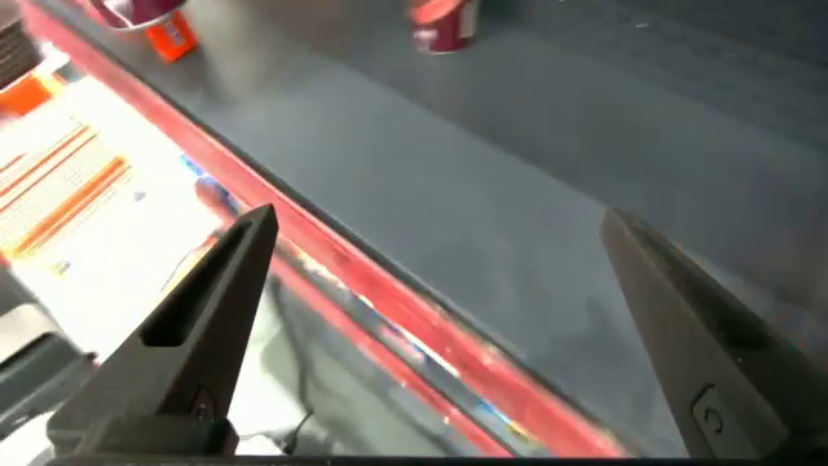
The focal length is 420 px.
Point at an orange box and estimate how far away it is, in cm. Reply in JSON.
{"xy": [171, 36], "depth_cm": 43.2}
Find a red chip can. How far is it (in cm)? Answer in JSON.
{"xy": [446, 30], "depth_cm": 40.2}
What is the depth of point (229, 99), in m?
0.41
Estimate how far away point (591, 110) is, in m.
0.37
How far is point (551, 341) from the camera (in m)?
0.28
